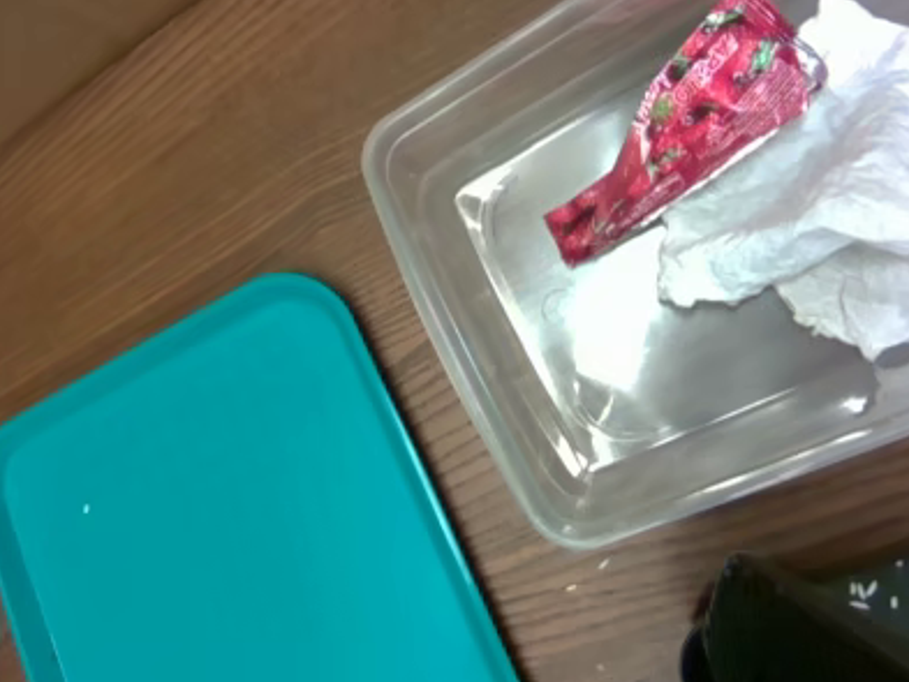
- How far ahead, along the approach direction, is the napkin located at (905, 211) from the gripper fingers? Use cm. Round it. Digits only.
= 19
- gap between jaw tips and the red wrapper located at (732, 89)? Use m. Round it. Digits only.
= 0.30
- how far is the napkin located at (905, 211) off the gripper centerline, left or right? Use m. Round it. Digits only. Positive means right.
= +0.20
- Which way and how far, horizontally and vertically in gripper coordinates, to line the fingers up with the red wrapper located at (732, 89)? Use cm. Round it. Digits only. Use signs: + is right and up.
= [+16, +3]
